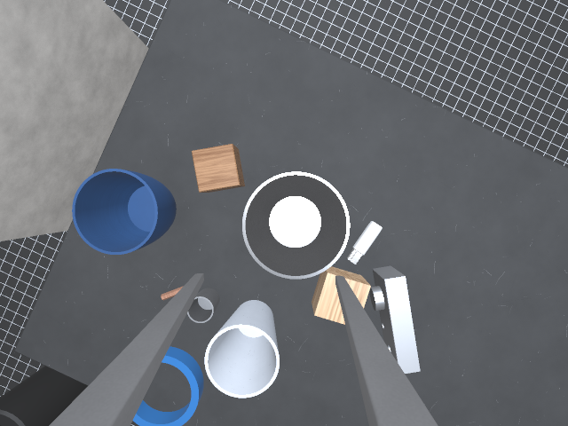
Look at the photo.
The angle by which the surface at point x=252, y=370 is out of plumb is 6 deg.
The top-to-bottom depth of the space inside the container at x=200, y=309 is 4 cm.
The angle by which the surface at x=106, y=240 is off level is 88 deg.
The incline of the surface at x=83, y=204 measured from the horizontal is 89 deg.
